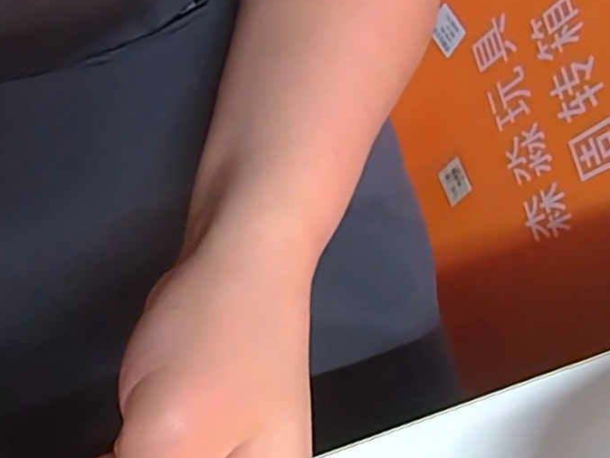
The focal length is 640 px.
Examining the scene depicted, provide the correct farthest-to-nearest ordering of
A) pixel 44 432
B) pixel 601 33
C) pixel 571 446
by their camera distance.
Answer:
pixel 601 33
pixel 44 432
pixel 571 446

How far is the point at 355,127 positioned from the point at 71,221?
0.608ft

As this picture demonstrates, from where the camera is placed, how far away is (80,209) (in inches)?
13.89

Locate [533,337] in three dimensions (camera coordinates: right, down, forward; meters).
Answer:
(0.261, 0.124, 0.708)

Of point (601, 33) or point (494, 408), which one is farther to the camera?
point (601, 33)

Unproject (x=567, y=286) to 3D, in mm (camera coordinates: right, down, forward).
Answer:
(288, 63, 683)

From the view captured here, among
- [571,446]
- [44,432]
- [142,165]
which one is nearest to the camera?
[571,446]

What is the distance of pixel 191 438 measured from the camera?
0.151m

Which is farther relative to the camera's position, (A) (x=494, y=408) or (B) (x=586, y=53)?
(B) (x=586, y=53)

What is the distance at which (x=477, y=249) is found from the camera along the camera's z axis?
0.779 m

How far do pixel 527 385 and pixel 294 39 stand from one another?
0.584ft

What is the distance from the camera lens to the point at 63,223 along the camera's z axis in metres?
0.355

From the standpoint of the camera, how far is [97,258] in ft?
1.179

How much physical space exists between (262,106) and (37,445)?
0.354 meters

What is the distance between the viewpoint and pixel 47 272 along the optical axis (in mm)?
373

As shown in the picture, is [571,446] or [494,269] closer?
[571,446]

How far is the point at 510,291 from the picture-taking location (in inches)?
28.92

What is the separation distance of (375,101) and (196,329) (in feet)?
0.446

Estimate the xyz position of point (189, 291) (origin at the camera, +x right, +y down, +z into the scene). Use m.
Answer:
(-0.031, 0.017, 0.172)

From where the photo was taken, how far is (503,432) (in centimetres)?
27.0

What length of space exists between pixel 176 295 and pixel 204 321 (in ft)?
0.038

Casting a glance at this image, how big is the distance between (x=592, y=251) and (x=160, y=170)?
501mm

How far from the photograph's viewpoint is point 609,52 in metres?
0.643
